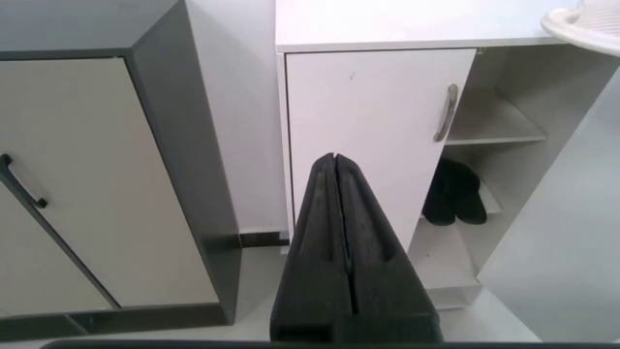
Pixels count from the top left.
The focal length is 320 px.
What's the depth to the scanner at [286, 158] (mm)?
not found
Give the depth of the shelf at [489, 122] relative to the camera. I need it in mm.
569 mm
